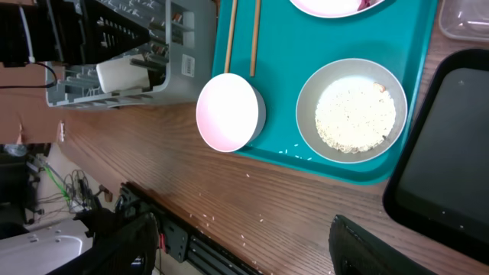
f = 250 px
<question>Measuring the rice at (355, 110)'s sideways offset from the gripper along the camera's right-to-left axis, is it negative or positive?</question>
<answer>Negative</answer>
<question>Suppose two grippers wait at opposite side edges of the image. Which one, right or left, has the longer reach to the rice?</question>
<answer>Left</answer>
